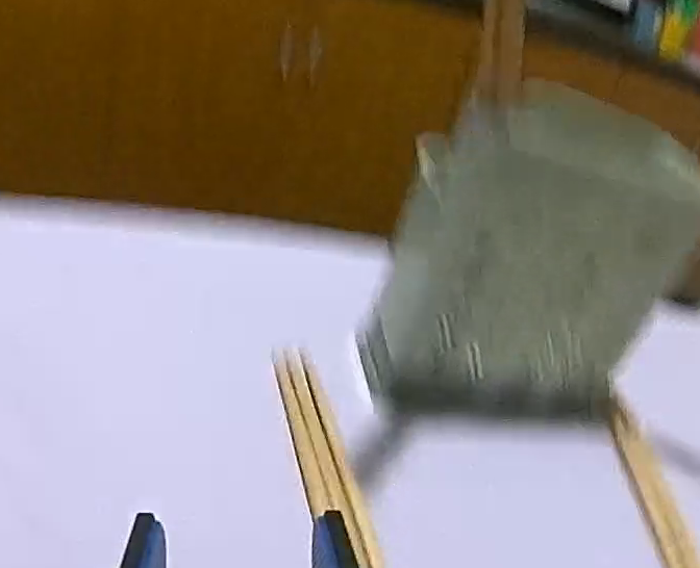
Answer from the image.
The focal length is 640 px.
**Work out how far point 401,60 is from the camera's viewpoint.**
It's about 54.7 in away.

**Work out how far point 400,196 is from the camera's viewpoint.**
It's about 62.3 in away.

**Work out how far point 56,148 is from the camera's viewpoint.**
It's about 51.3 in away.

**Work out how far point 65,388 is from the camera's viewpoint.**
It's about 10.0 in away.

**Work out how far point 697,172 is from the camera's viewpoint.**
It's about 10.7 in away.

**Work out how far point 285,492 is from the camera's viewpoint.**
It's about 9.5 in away.

